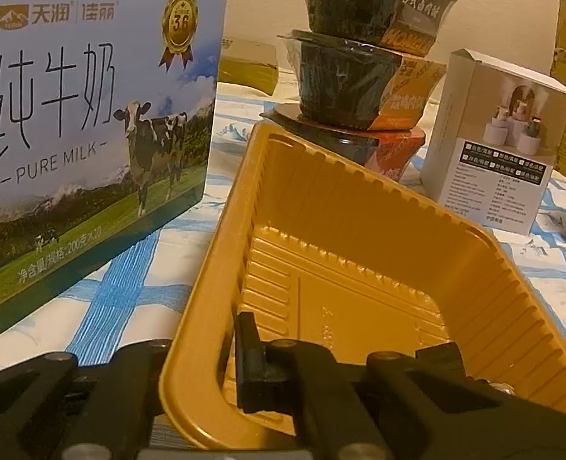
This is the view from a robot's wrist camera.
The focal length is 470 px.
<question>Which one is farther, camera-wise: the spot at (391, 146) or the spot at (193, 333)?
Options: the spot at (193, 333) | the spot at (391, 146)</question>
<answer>the spot at (391, 146)</answer>
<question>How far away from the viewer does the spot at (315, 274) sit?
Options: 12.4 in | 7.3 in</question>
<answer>12.4 in</answer>
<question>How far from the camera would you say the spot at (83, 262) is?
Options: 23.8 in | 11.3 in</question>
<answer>11.3 in</answer>
